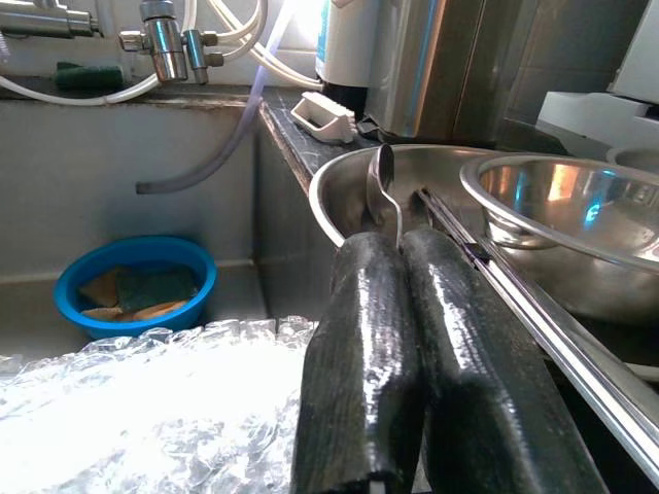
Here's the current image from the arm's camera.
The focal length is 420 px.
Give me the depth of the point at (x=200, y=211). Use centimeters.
51.6 cm
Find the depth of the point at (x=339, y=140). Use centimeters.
34.4 cm
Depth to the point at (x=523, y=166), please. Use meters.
0.202 m
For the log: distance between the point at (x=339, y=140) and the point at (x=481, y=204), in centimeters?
20.0 cm
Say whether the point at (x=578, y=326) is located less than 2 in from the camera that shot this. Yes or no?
no
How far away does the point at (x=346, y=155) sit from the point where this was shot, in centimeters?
22.6 cm
